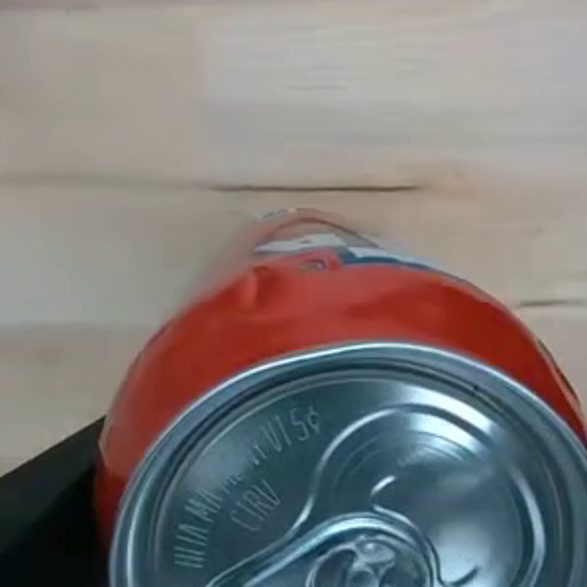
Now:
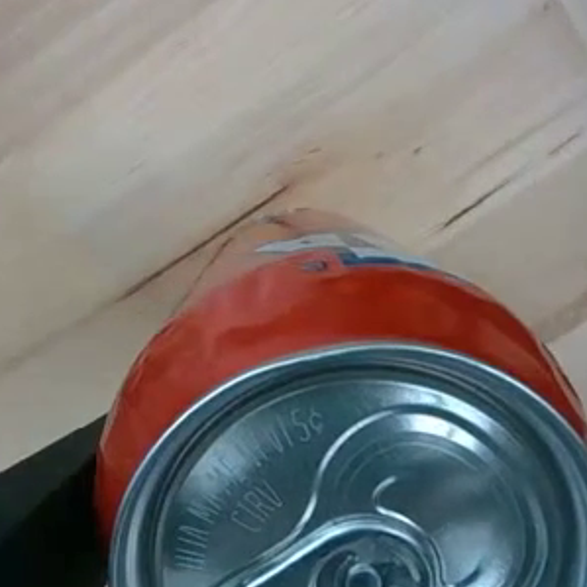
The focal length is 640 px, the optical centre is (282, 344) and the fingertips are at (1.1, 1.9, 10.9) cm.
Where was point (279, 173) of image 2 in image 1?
[412, 174]
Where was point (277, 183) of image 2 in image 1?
[407, 180]
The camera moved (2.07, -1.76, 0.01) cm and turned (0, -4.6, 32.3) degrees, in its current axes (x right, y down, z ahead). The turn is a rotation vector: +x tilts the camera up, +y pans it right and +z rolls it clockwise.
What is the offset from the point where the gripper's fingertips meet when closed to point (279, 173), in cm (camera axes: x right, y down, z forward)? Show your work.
In image 1: (412, 174)
Lens distortion: small
Without the rotation = (412, 174) rotated by (0, 4.6, -32.3) degrees = (350, 114)
Parallax in x = 350 - 279 = 71 px
Pixels from centre = 350 - 282 = 68 px
Depth = (focal length · move right - pixels from centre · move ahead) / parallax = (640 · 2.07 - 68 · 0.01) / 71 = (1324.8 - 0.68) / 71 = 1324.12 / 71 = 18.6 cm
Right of the camera = (x - centre x) · depth / focal length = (279 - 282) · 18.6 / 640 = -0.1 cm
Down from the camera = (y - centre y) · depth / focal length = (173 - 344) · 18.6 / 640 = -5.0 cm
From the fingertips = (right, down, depth) - fingertips = (-0.1, -5.0, 18.6) - (1.1, 1.9, 10.9) = (-1.2, -6.9, 7.7) cm
Between the fingers? no
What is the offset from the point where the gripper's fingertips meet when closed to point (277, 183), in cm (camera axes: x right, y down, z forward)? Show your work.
In image 1: (407, 180)
Lens distortion: small
Without the rotation = (407, 180) rotated by (0, 4.6, -32.3) degrees = (349, 122)
Parallax in x = 349 - 277 = 72 px
Pixels from centre = 349 - 282 = 67 px
Depth = (focal length · move right - pixels from centre · move ahead) / parallax = (640 · 2.07 - 67 · 0.01) / 72 = (1324.8 - 0.67) / 72 = 1324.13 / 72 = 18.4 cm
Right of the camera = (x - centre x) · depth / focal length = (277 - 282) · 18.4 / 640 = -0.1 cm
Down from the camera = (y - centre y) · depth / focal length = (183 - 344) · 18.4 / 640 = -4.6 cm
From the fingertips = (right, down, depth) - fingertips = (-0.1, -4.6, 18.4) - (1.1, 1.9, 10.9) = (-1.2, -6.5, 7.5) cm
Between the fingers? no
